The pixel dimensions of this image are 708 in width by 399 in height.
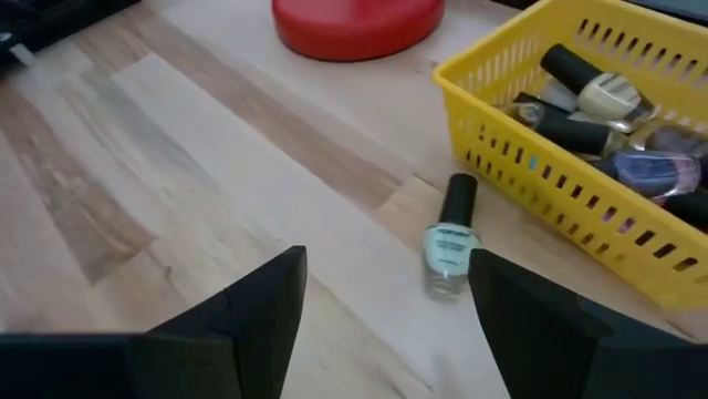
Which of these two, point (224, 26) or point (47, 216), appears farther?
point (224, 26)

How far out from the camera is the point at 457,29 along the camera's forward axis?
288 mm

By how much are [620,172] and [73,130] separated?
0.353 meters

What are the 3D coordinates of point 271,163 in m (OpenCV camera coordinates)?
(-0.053, -0.025, 0.230)

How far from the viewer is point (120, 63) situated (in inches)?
12.47

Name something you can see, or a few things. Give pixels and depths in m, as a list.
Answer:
- yellow bin [575,211]: 0.154 m
- pale green nail polish bottle [449,248]: 0.167 m

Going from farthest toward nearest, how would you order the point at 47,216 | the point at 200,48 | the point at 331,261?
the point at 200,48 > the point at 47,216 > the point at 331,261

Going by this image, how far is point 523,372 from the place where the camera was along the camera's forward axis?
0.078 metres

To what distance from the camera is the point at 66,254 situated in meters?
0.209

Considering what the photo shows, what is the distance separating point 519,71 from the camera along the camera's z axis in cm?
21.0

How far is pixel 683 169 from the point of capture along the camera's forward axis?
15.3 centimetres

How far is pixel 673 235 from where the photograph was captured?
121 millimetres

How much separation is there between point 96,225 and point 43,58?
234mm

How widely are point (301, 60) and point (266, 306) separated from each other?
0.256 meters

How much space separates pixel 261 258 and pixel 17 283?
0.465 ft

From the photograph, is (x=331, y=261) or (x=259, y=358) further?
(x=331, y=261)

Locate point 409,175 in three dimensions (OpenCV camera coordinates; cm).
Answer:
(3.2, -1.6, 21.3)

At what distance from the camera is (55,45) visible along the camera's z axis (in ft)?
1.138
